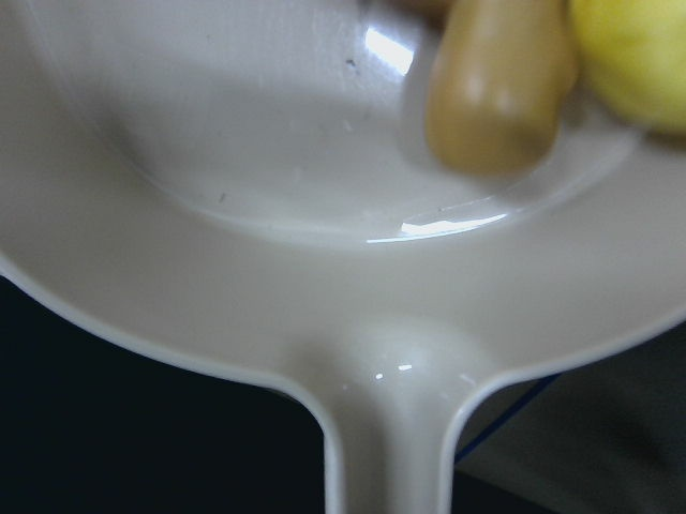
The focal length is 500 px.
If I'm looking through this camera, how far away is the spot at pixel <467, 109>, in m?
about 0.138 metres
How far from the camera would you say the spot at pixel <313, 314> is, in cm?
about 14.1 centimetres
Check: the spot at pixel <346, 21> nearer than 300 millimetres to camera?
yes
